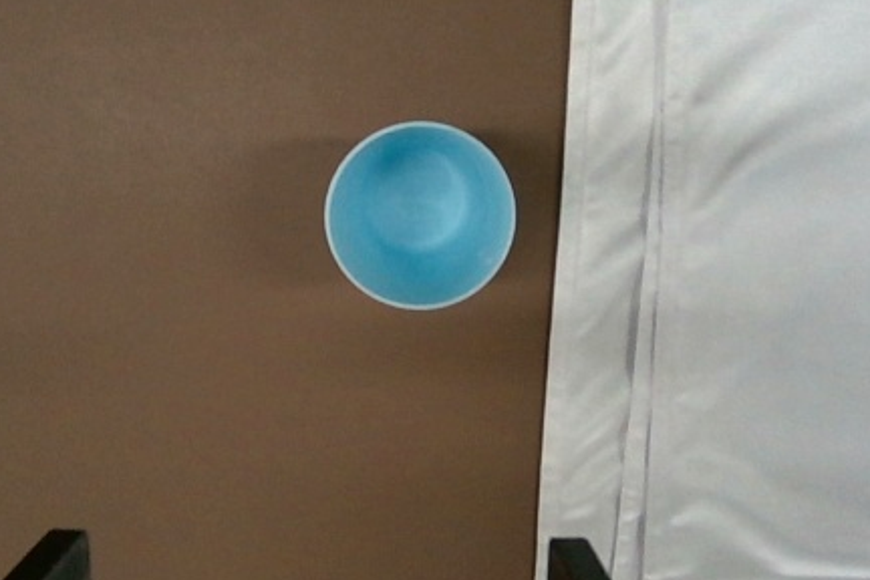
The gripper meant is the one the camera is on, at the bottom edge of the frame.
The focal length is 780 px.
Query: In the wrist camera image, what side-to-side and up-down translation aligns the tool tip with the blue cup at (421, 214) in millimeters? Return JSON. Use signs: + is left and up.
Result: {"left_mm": -37, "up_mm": 74}
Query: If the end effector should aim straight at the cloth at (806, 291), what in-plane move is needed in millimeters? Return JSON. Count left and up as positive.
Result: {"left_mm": -231, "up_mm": 36}
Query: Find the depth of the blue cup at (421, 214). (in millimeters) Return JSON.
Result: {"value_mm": 394}
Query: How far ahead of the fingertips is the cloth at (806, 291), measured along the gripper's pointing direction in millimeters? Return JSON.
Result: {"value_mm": 233}
